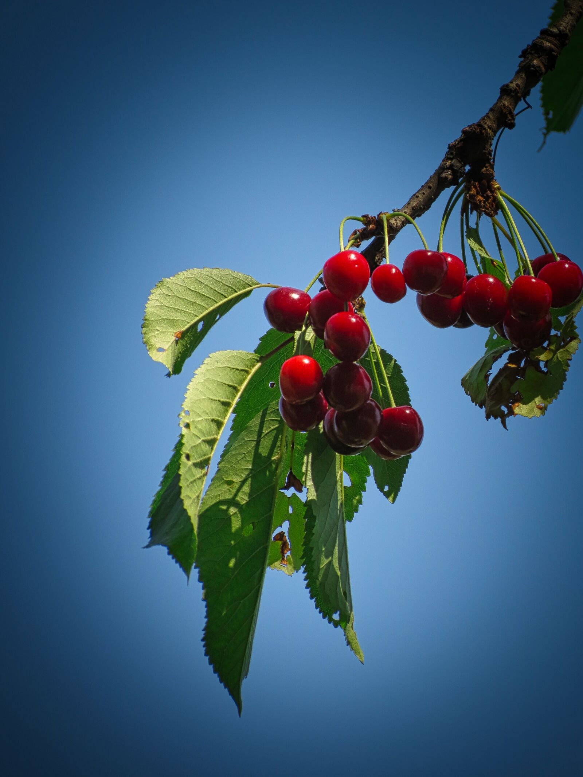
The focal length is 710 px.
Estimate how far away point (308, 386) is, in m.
0.264
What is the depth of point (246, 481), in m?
0.288
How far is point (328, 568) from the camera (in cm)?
28.4
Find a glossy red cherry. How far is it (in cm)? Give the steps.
Position in the image: (485, 300)
Edge pixels: (482, 274), (488, 325)
Span in the image = √((488 - 482)² + (325 - 274)²) = 51 px
True span ≈ 2.2 cm
Depth = focal length × true span / span in the image = 710 × 2.2 / 51 = 30.6 cm
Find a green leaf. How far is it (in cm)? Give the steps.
Position in the image: (239, 542)
Edge pixels: (239, 710), (255, 416)
Span in the image = √((255 - 239)² + (710 - 416)²) = 294 px
True span ≈ 11.4 cm
Depth = focal length × true span / span in the image = 710 × 11.4 / 294 = 27.5 cm
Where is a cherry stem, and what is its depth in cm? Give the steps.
Position in the image: (381, 362)
Edge pixels: (364, 312), (392, 405)
Span in the image = √((392 - 364)² + (405 - 312)²) = 97 px
True span ≈ 4.0 cm
Depth = focal length × true span / span in the image = 710 × 4.0 / 97 = 29.3 cm
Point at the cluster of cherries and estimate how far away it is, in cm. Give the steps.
Position in the image: (344, 376)
Edge pixels: (324, 264), (379, 455)
Span in the image = √((379 - 324)² + (455 - 264)²) = 199 px
True span ≈ 7.5 cm
Depth = focal length × true span / span in the image = 710 × 7.5 / 199 = 26.8 cm
